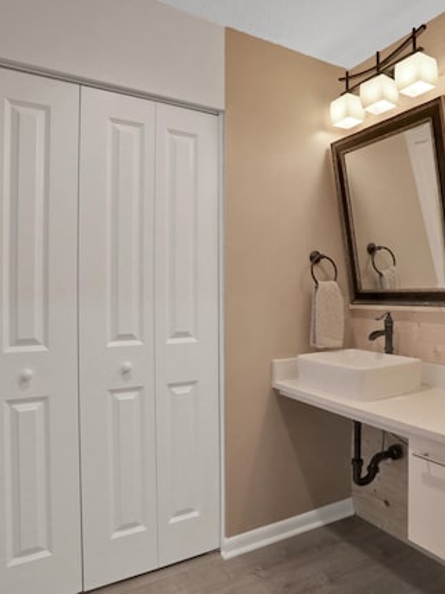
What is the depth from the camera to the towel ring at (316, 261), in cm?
240.1
